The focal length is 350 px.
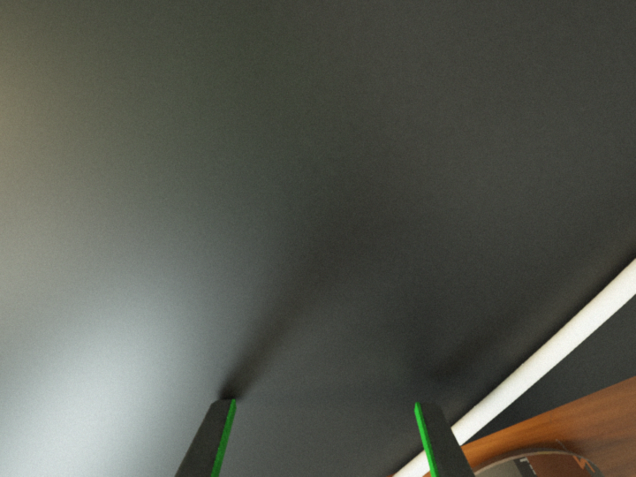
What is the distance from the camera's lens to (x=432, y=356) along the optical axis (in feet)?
0.371

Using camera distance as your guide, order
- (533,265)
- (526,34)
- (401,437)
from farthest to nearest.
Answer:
(401,437)
(533,265)
(526,34)

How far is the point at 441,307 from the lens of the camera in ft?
0.343

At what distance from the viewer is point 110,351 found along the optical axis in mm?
105

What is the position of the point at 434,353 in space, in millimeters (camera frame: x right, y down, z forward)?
(37, 37, 113)

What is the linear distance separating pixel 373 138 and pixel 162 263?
6.3 centimetres

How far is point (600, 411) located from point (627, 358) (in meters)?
0.027

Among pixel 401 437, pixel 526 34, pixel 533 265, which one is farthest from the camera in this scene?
pixel 401 437

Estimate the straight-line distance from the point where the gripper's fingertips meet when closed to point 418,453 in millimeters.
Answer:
49

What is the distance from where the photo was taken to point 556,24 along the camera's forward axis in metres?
0.073

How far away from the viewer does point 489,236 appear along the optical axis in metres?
0.095

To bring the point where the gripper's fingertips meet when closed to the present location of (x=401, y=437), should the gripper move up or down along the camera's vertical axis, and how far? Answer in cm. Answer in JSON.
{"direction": "down", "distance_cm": 1.9}

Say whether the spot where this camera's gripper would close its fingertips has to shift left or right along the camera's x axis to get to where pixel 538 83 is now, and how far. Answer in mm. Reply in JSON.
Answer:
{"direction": "right", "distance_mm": 47}

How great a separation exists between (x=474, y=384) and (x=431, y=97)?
9.5cm

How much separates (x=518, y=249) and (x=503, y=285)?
0.039 feet

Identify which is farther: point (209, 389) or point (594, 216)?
point (209, 389)

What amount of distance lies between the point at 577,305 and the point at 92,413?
0.158 meters

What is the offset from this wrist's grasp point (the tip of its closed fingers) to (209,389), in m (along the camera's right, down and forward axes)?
(-0.037, -0.005, -0.001)

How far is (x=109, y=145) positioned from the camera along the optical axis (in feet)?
0.261

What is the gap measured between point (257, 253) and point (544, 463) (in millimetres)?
131

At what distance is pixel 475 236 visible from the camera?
95 millimetres

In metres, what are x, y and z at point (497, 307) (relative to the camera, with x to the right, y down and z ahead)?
(0.054, 0.021, 0.106)

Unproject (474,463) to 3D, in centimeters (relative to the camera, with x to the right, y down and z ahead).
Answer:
(6.3, 9.0, 14.1)

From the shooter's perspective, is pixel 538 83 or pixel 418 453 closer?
pixel 538 83

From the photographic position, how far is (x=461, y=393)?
0.121 metres

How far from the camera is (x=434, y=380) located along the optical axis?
11.8 centimetres
